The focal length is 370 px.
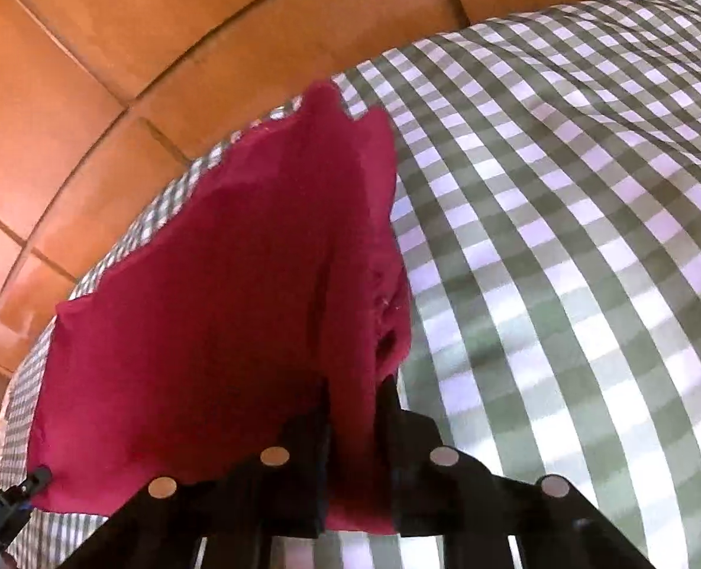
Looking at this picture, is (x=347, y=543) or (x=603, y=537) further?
(x=347, y=543)

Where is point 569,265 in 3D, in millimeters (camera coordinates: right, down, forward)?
(92, -9, 134)

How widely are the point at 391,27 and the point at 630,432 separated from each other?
0.425 meters

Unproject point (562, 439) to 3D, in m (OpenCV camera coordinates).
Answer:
(0.072, 0.052, 0.101)

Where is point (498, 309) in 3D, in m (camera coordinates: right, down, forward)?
(0.060, 0.010, 0.140)

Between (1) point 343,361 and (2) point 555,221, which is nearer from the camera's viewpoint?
(1) point 343,361

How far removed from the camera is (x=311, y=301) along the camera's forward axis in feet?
0.471

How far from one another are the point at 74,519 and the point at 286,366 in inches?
11.48

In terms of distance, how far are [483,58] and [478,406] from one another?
26.3 centimetres

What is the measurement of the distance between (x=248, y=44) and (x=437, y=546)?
458 millimetres

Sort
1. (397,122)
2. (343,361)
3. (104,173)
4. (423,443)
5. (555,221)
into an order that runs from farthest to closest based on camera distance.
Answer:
(104,173), (397,122), (555,221), (343,361), (423,443)

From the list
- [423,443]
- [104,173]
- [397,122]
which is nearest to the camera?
[423,443]

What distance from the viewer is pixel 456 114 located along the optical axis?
0.229 metres

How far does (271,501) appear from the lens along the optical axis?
0.069 meters

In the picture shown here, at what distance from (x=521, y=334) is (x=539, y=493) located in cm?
7.7

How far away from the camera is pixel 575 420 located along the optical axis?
0.335 ft

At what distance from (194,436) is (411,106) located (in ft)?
0.865

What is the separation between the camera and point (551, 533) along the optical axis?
0.165 ft

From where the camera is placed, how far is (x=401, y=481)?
0.071 m

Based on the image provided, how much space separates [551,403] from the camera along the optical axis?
0.110m

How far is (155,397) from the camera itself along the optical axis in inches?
6.40

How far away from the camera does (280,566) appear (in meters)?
0.124

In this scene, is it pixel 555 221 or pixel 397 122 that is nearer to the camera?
pixel 555 221
